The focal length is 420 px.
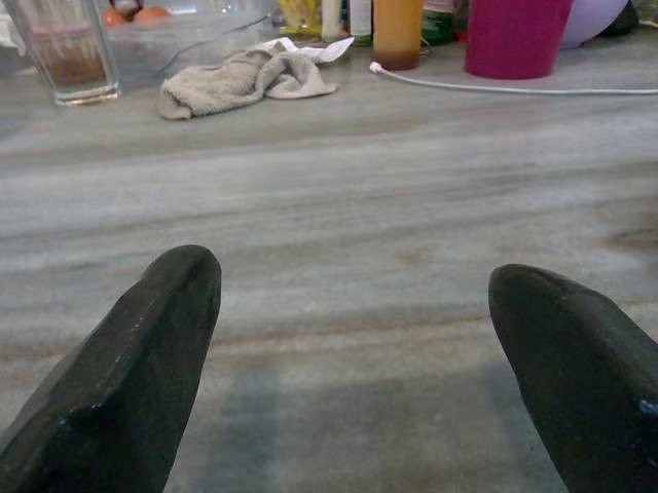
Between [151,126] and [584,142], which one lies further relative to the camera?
[151,126]

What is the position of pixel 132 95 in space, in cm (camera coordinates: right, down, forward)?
(-18.0, -13.7, 37.7)

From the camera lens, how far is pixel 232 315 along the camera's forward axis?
0.15m

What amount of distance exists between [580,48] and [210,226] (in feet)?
1.49

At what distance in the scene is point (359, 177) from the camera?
0.746 feet

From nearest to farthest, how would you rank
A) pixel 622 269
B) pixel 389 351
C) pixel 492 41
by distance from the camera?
pixel 389 351 < pixel 622 269 < pixel 492 41

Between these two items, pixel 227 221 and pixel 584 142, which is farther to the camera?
pixel 584 142

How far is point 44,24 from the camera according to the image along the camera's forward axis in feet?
1.16

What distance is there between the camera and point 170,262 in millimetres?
86

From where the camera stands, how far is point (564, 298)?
7.5 centimetres

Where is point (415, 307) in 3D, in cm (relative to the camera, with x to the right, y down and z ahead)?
(3.0, 2.2, 14.6)

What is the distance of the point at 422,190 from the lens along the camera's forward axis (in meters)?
0.21

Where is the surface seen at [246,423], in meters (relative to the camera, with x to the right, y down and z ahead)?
(-0.023, 0.049, 0.114)

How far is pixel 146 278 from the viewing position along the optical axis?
0.08 m

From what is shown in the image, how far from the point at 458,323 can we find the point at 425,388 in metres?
0.03

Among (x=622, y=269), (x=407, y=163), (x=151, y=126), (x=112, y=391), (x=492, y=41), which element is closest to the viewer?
(x=112, y=391)

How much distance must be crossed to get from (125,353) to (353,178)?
17.9cm

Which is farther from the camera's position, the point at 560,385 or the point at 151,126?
the point at 151,126

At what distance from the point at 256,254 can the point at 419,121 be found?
0.569 ft

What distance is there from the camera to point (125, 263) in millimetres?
176

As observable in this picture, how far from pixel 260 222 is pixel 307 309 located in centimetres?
6.4

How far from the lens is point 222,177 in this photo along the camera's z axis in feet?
0.77

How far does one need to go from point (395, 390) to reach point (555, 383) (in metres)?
0.05
